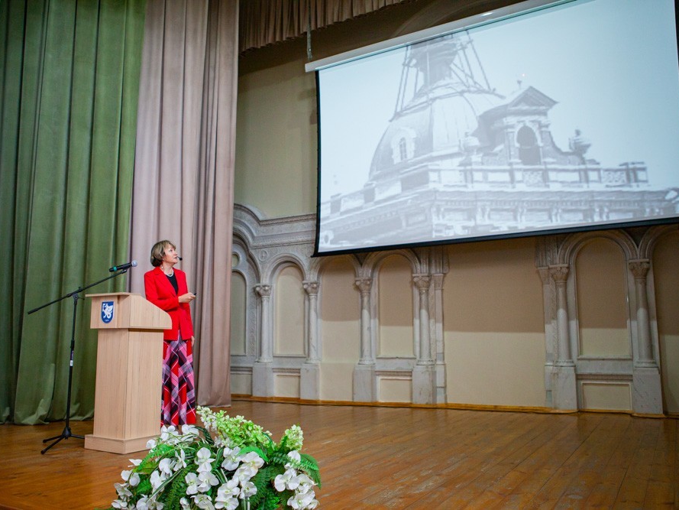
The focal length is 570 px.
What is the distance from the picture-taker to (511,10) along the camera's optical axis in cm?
539

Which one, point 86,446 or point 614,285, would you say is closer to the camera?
point 86,446

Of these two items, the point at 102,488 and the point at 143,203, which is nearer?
the point at 102,488

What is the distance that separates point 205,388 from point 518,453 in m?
3.59

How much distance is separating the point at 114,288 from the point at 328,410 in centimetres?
236

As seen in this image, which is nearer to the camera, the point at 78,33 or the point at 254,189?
the point at 78,33

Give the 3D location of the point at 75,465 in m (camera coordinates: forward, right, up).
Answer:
(3.16, -1.47, -1.17)

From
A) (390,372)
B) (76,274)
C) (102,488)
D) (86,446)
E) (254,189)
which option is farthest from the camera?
(254,189)

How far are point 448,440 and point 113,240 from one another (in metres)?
3.47

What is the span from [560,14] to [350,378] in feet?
13.7

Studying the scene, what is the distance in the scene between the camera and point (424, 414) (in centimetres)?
523

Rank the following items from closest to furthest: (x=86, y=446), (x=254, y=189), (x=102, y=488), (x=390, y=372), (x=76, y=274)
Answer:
1. (x=102, y=488)
2. (x=86, y=446)
3. (x=76, y=274)
4. (x=390, y=372)
5. (x=254, y=189)

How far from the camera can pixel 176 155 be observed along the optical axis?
19.0 ft

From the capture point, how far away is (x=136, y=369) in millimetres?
3544

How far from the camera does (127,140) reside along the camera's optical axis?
5.42 meters

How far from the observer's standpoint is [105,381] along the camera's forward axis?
3.62 m

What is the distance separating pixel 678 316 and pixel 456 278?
1971 millimetres

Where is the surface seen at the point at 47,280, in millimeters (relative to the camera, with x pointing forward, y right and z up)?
(4987, -2558, -222)

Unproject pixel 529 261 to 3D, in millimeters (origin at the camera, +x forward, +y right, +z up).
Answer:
(5487, 1829, -59)

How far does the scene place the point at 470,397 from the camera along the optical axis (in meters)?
5.63

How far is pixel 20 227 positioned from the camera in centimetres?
503

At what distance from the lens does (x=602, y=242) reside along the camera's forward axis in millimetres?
5227

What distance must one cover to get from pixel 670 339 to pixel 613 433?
1.34m
